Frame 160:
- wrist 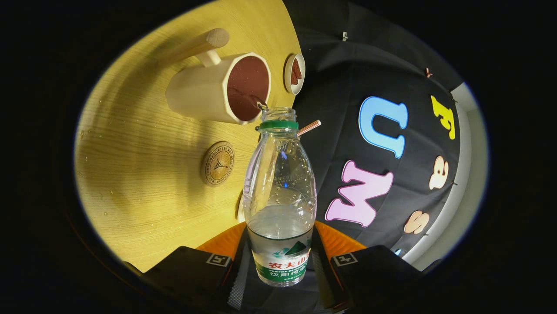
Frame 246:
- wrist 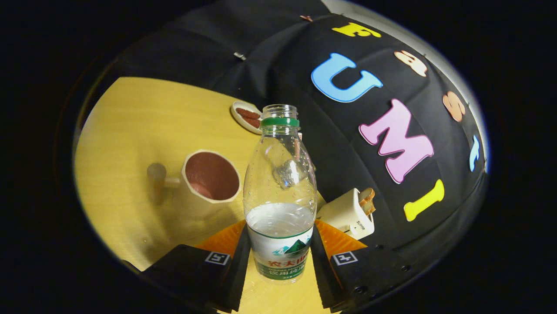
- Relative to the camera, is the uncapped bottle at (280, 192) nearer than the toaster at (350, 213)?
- yep
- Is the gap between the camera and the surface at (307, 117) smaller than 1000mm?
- yep
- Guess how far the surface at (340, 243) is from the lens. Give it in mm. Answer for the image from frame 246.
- 88mm
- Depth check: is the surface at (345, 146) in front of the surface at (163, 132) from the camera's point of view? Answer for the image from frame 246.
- nope
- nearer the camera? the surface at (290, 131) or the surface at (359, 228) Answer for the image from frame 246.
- the surface at (290, 131)
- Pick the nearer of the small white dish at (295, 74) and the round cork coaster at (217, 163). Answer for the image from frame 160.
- the round cork coaster
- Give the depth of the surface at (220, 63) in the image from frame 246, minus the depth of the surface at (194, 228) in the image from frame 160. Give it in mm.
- 433mm
